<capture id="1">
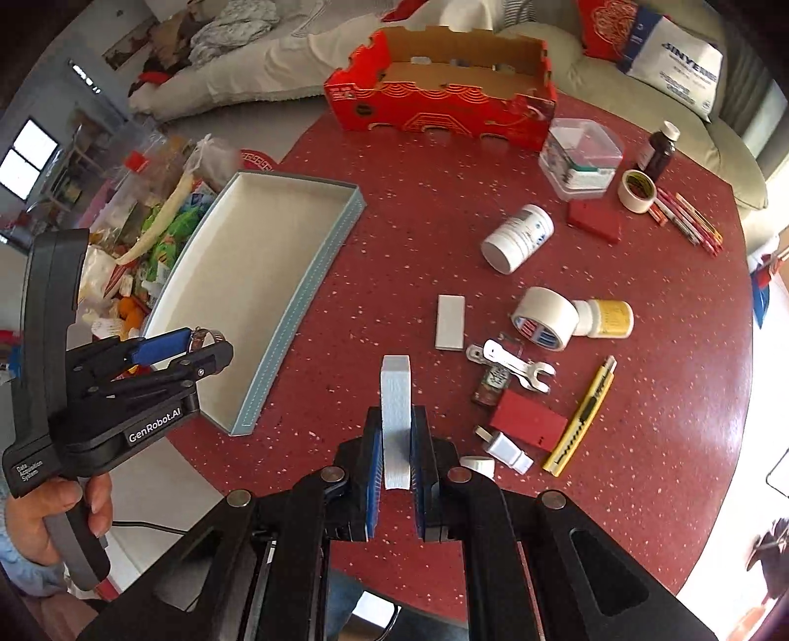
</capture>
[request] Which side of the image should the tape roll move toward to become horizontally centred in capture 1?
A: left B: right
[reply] A
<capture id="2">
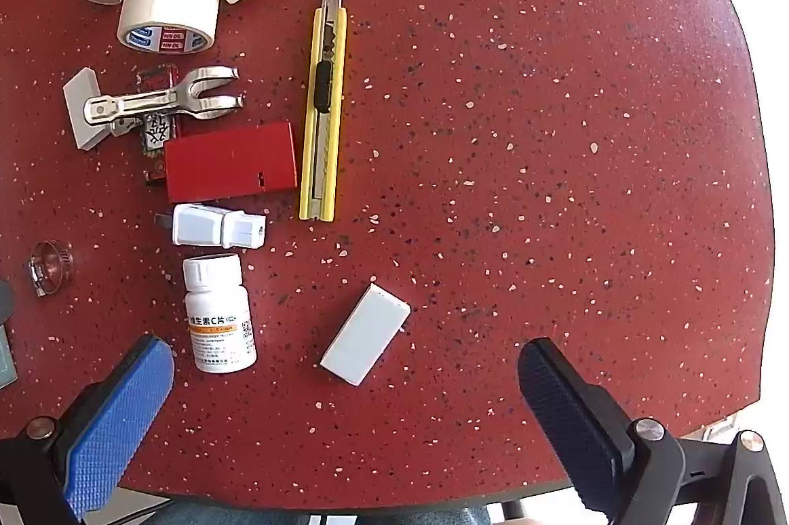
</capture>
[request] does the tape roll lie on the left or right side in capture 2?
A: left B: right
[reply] A
